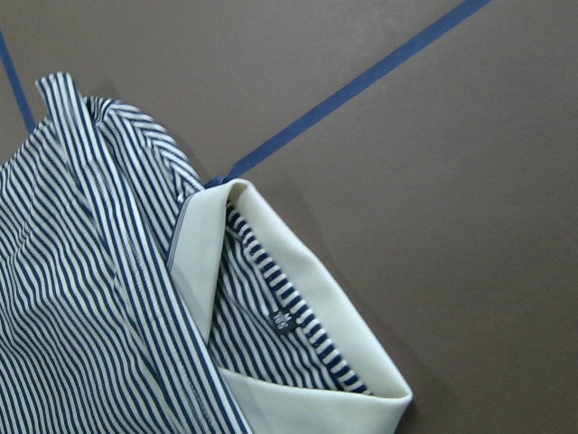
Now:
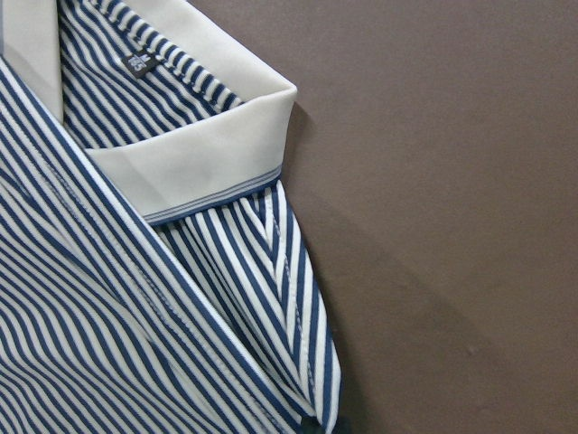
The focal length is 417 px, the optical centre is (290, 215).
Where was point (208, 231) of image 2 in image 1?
out of view
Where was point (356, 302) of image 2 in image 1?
out of view
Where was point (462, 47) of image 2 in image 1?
out of view
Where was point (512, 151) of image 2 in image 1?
out of view
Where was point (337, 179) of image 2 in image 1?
out of view
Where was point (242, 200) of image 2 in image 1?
out of view
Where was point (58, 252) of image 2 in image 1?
out of view
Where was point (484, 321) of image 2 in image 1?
out of view
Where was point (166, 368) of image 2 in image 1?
out of view
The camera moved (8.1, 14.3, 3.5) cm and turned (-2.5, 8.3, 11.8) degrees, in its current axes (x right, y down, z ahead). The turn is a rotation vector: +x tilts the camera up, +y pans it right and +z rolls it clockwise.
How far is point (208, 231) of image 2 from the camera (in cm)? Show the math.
Same point in image 1: out of view, so can't triangulate
Estimated depth ≈ 18.8 cm
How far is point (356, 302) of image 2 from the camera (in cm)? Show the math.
Same point in image 1: out of view, so can't triangulate
Estimated depth ≈ 18.5 cm
